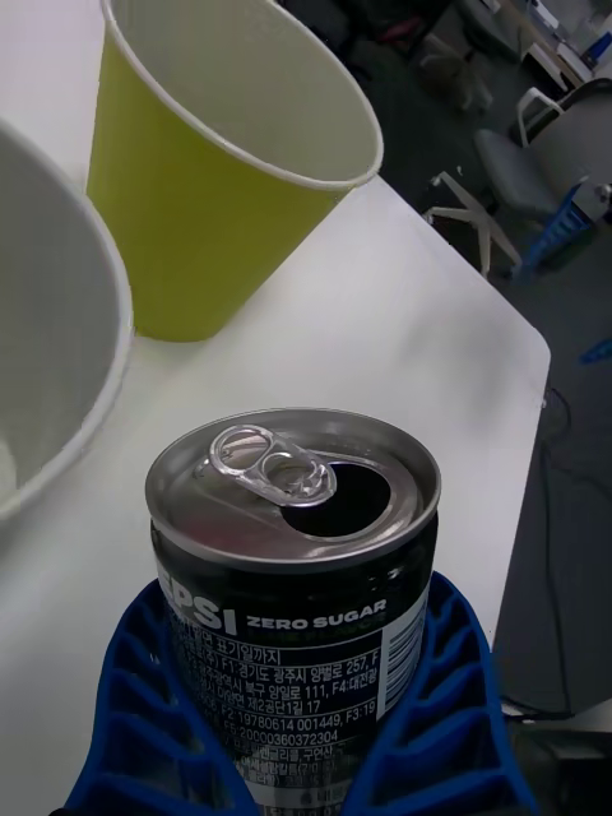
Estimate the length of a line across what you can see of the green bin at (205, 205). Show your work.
Actual size ≈ 21.0 cm
Edges: (89, 170), (378, 170)
Apparent size = 378 − 89 = 289 px
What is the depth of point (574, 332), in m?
2.832
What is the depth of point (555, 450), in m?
2.296
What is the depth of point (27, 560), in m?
0.342
